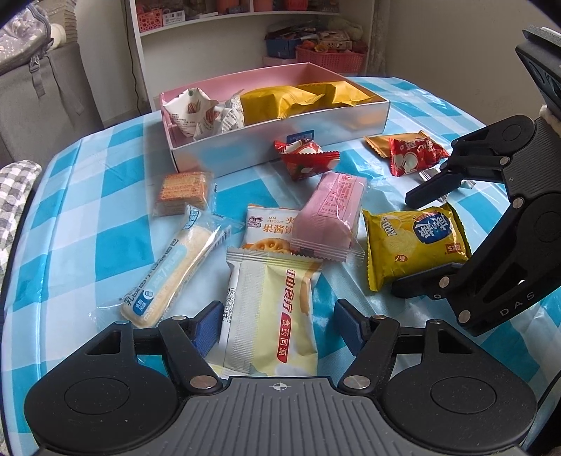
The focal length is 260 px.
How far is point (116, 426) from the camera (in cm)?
3.8
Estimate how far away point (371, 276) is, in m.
0.169
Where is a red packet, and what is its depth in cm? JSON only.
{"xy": [307, 158], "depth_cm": 21.0}
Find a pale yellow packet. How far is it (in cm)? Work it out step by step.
Location: (270, 316)
Edge pixels: (224, 309), (312, 317)
Apparent size = √((312 − 224)² + (317 − 309)²) = 88 px
Real size ≈ 5.0 cm
Depth = focal length × real size / apparent size = 260 × 5.0 / 88 = 14.8 cm
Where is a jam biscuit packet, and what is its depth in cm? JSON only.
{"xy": [268, 232], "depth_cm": 19.0}
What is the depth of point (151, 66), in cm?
89.8
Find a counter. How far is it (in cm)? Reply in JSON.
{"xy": [105, 196], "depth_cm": 23.3}
